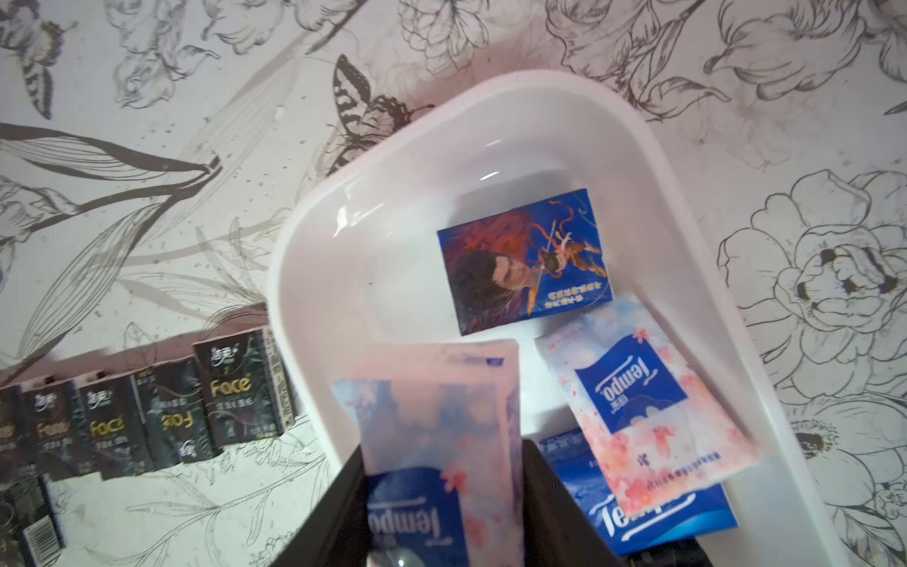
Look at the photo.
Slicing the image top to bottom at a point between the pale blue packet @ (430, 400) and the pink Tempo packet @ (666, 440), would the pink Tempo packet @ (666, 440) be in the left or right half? right
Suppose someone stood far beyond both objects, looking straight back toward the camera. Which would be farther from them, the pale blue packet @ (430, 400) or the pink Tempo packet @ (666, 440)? the pale blue packet
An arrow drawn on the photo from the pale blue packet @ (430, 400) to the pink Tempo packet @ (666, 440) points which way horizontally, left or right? right
